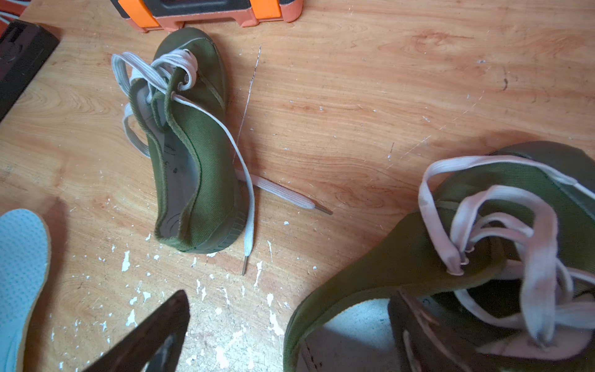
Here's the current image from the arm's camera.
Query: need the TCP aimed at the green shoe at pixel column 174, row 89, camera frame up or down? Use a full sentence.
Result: In this camera frame, the fingers aim at the green shoe at pixel column 174, row 89 once they move up.
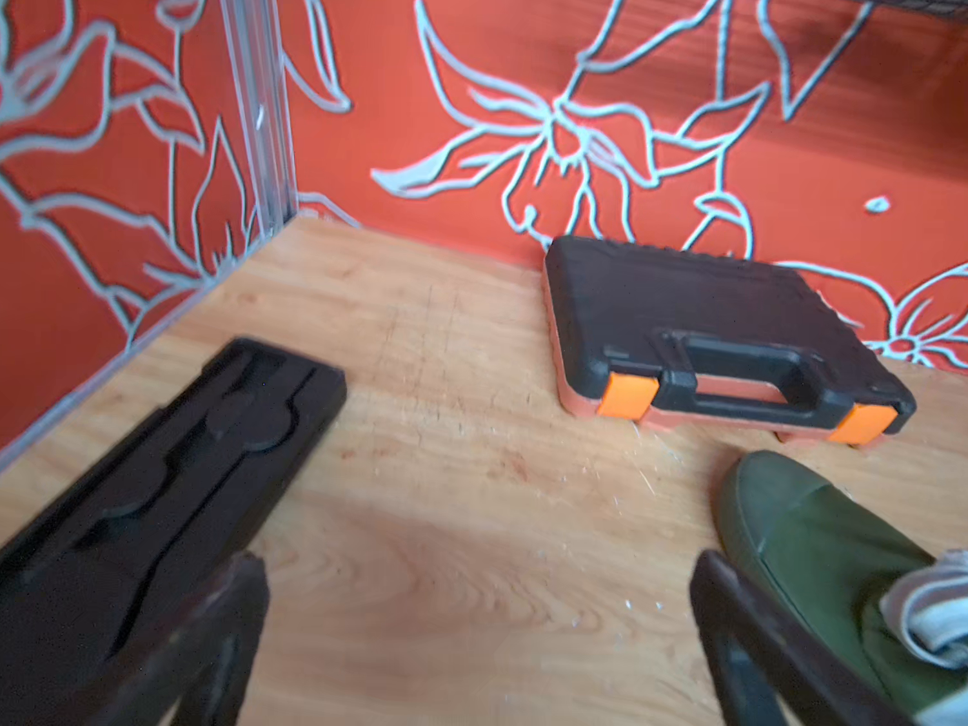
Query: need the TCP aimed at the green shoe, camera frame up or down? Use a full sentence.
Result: In this camera frame, the fingers aim at the green shoe once they move down.
